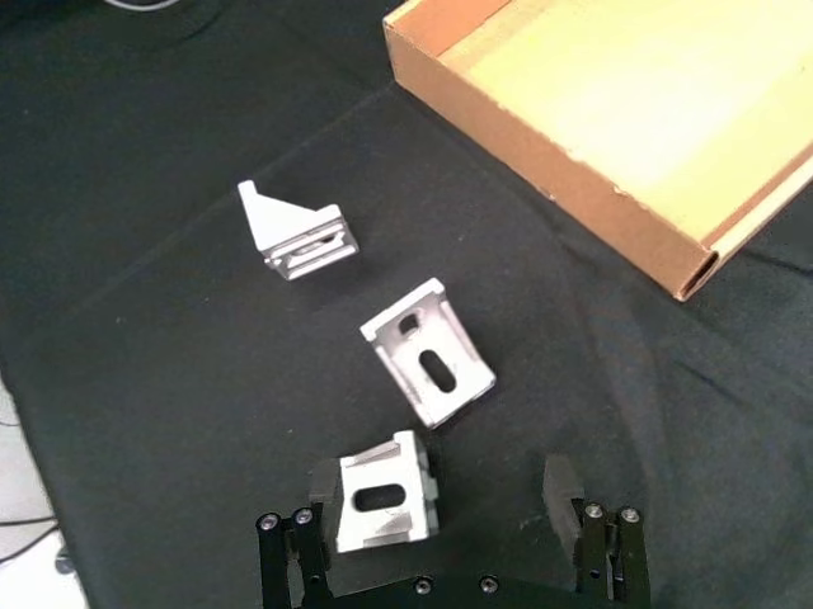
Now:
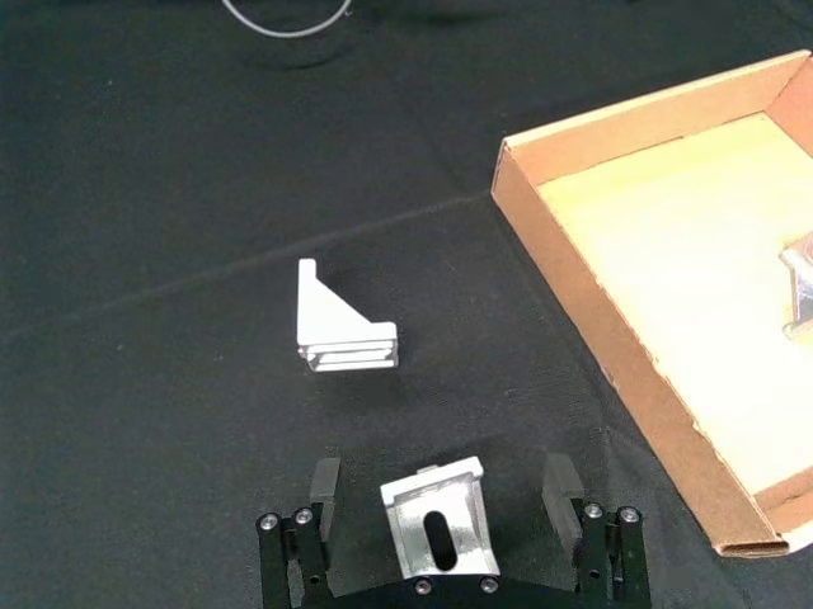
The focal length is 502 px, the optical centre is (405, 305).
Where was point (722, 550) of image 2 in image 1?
[682, 295]
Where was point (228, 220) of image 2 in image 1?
[173, 187]
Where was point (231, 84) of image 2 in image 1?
[135, 73]
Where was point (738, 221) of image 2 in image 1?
[628, 22]
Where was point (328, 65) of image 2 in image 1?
[215, 25]
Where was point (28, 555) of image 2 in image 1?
[106, 500]
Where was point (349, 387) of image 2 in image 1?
[324, 282]
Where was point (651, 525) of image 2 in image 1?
[617, 298]
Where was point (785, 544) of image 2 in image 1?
[716, 254]
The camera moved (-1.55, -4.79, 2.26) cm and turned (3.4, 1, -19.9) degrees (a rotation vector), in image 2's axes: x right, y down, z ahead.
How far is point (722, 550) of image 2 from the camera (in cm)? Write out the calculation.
In image 1: (682, 295)
Lens distortion: small
With the camera's turn undone = (682, 295) rotated by (-3.4, -1, 19.9) degrees = (654, 417)
Parallax in y = 417 − 550 = -133 px
Pixels from centre = 417 − 305 = 112 px
Depth = (focal length × move down − pixels from centre × move ahead) / parallax = (502 × (-4.79) − 112 × 2.26) / (-133) = (-2404.58 − 253.12) / (-133) = -2657.7 / (-133) = 20.0 cm
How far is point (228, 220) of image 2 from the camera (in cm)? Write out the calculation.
In image 1: (173, 187)
Lens distortion: small
With the camera's turn undone = (173, 187) rotated by (-3.4, -1, 19.9) degrees = (215, 144)
Parallax in y = 144 − 220 = -76 px
Pixels from centre = 144 − 305 = -161 px
Depth = (focal length × move down − pixels from centre × move ahead) / parallax = (502 × (-4.79) − (-161) × 2.26) / (-76) = (-2404.58 − (-363.86)) / (-76) = -2040.72 / (-76) = 26.9 cm
